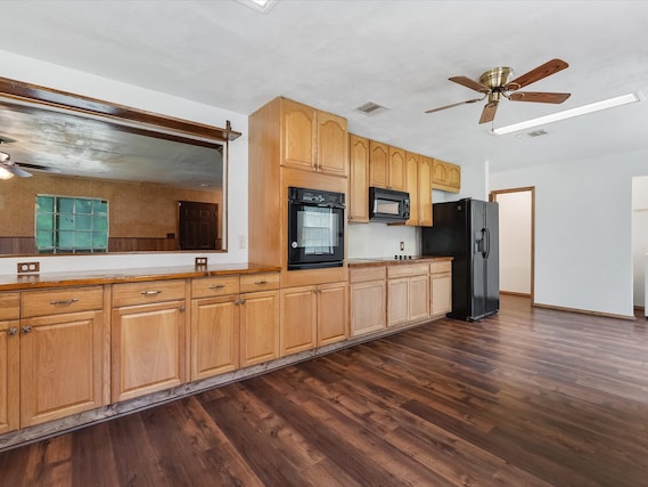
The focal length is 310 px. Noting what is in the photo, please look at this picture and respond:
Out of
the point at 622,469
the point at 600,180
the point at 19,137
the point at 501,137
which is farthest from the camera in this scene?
the point at 600,180

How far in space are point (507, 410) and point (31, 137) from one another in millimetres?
3955

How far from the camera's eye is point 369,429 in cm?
202

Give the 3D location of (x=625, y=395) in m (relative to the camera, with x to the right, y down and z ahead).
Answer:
(2.34, 1.18, 2.54)

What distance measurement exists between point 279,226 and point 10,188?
77.0 inches

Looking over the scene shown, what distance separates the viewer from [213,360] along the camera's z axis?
2.47 m

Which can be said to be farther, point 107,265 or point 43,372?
point 107,265

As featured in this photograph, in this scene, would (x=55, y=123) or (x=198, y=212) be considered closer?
(x=55, y=123)

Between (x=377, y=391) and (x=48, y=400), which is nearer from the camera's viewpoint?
(x=48, y=400)

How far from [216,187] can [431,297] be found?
327cm

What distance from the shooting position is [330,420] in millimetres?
2107

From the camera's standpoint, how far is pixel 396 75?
8.40 ft

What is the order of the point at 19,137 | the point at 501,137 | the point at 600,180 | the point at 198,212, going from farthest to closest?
the point at 600,180 → the point at 501,137 → the point at 198,212 → the point at 19,137

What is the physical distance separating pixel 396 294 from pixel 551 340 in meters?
1.88

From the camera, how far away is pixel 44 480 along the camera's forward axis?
1.51m

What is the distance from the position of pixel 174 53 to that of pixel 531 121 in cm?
369

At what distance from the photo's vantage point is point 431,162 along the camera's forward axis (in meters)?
5.02

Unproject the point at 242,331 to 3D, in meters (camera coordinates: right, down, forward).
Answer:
(-0.70, 0.74, 2.63)

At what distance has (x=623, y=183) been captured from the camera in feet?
16.5

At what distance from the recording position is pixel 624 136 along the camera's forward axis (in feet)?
13.7

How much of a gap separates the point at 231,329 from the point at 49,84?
231cm

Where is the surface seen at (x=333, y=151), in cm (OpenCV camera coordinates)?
(9, -96, 326)

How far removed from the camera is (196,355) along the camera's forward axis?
7.80ft
